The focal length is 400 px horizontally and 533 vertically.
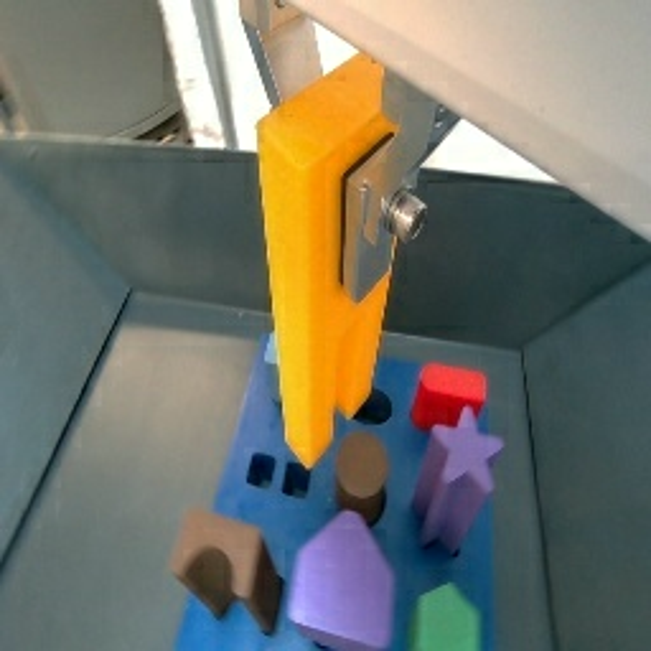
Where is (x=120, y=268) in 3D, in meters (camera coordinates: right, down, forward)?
(-0.254, -0.055, 0.508)

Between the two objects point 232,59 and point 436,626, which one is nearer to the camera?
point 436,626

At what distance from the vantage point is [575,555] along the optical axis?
33.0 cm

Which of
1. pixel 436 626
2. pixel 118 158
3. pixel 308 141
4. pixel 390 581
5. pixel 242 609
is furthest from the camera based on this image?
pixel 118 158

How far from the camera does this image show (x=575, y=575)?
32.5 centimetres

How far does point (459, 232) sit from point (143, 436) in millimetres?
370

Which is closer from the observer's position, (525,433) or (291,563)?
(291,563)

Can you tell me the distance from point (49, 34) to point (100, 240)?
2.196 ft

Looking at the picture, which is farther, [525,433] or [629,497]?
[525,433]

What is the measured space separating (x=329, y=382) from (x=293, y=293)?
4.9 cm

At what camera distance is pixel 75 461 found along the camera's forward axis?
1.369 feet

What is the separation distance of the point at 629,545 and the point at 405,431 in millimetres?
179

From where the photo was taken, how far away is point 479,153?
45.8 centimetres

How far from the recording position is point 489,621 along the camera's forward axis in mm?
291

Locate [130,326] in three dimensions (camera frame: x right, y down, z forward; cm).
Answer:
(-23.6, 0.1, 49.9)

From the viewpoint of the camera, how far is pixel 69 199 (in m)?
0.470

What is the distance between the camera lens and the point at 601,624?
0.300 m

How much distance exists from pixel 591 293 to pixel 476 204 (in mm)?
141

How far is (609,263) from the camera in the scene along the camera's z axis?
1.250 feet

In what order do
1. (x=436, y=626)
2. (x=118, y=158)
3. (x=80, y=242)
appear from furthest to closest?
(x=80, y=242) → (x=118, y=158) → (x=436, y=626)

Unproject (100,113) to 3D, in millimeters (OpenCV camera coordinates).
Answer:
(-562, -411, 1014)

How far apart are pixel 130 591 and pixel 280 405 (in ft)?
0.604

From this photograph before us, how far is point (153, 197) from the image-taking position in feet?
1.463
